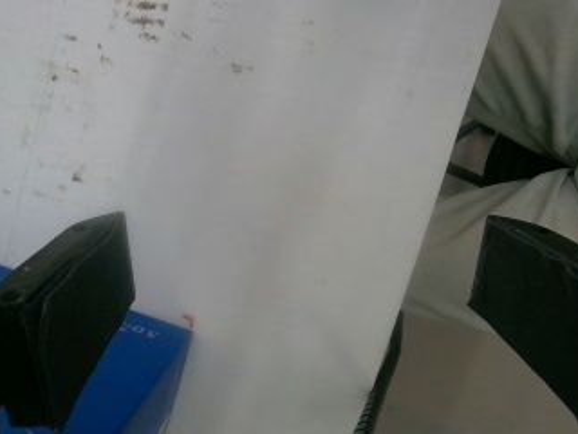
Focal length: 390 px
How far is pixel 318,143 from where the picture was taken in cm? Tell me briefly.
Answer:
28.3 centimetres.
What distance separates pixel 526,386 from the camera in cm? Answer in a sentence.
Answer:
I'd estimate 98.5 centimetres.
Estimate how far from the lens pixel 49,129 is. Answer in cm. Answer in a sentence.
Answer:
It's roughly 28.3 centimetres from the lens.
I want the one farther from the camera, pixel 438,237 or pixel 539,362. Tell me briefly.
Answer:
Looks like pixel 438,237.
